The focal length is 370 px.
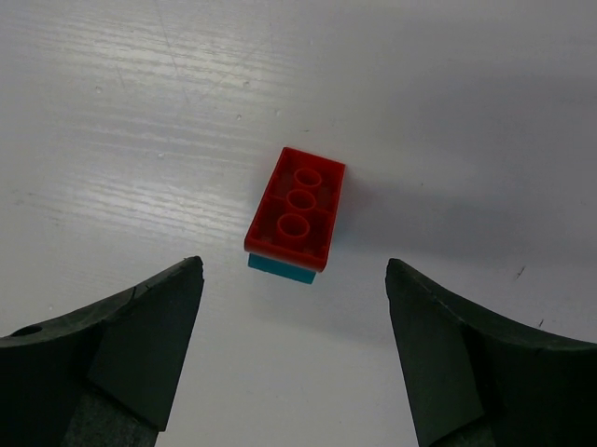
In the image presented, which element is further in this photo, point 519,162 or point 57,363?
point 519,162

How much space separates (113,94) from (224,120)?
0.183 ft

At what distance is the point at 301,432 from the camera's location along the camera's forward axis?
23.9 cm

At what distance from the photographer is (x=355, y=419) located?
23.2cm

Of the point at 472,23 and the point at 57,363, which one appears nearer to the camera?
the point at 57,363

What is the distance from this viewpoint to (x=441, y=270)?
0.194m

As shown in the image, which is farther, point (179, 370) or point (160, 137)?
point (160, 137)

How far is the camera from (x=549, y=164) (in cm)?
17.3

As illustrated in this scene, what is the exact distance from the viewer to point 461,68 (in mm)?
162

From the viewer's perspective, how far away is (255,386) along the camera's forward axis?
0.229 meters

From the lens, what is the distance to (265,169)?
0.183 metres

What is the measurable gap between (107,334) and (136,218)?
0.130 meters

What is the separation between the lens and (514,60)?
0.522 ft

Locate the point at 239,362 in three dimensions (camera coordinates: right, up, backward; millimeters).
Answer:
(-41, -87, -224)

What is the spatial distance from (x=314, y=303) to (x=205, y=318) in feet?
0.214

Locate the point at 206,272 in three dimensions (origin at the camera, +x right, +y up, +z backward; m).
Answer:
(-0.055, -0.029, -0.205)

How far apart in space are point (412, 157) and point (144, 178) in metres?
0.136
